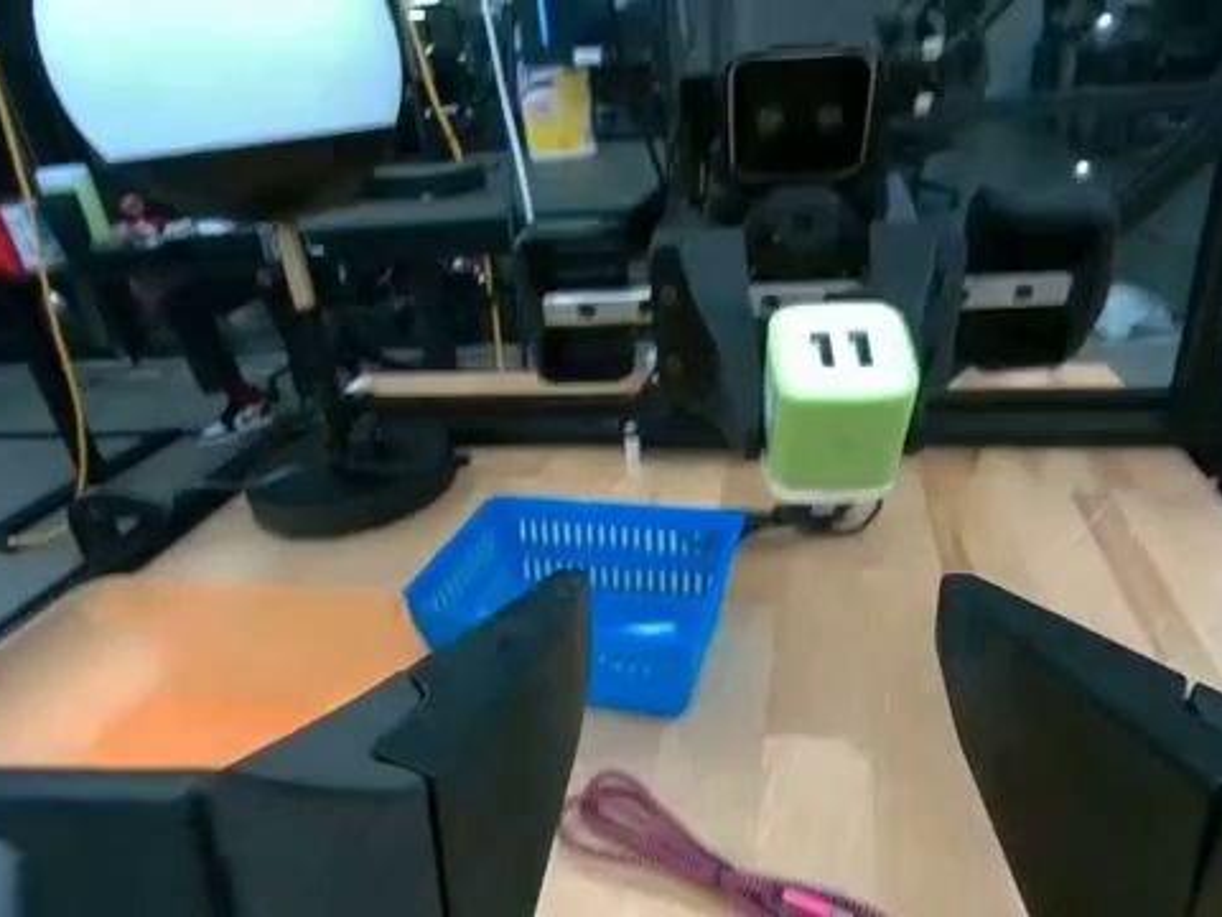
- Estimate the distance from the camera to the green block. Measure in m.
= 0.19
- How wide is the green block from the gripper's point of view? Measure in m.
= 0.03
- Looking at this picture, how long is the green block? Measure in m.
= 0.05
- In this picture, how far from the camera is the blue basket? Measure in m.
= 0.47
